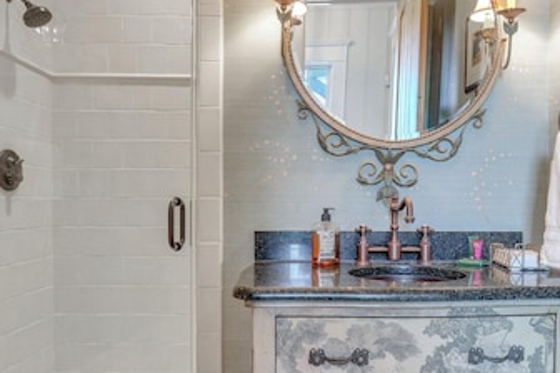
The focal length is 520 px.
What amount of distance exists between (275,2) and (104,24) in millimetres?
898

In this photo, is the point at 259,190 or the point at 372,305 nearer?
the point at 372,305

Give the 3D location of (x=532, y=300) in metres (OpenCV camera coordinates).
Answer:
(0.65, 0.29, 1.28)

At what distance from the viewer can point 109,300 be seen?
8.20 feet

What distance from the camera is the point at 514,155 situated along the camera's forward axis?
186cm

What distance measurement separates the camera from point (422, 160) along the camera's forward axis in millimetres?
1880

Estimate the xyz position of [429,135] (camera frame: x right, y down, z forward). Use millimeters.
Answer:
(547, -185, 1854)

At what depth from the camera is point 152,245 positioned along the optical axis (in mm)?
2471

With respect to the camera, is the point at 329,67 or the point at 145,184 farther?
the point at 145,184

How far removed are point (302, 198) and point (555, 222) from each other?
85cm

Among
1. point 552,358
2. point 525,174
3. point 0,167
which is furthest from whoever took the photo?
point 0,167

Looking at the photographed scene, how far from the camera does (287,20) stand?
1842 millimetres

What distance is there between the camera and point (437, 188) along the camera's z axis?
6.18 ft

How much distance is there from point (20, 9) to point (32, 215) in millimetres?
862

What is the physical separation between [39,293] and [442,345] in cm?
185

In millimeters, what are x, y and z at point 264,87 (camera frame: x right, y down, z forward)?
(-50, -360, 1907)

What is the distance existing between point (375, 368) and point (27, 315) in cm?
168

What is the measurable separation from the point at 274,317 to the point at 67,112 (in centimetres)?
157

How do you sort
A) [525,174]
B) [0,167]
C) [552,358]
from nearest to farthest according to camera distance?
1. [552,358]
2. [525,174]
3. [0,167]

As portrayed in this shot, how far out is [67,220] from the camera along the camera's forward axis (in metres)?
2.45

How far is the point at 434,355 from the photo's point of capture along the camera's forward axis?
1.30 meters

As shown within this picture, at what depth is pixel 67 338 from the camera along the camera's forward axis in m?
2.49

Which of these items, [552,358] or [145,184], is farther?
[145,184]
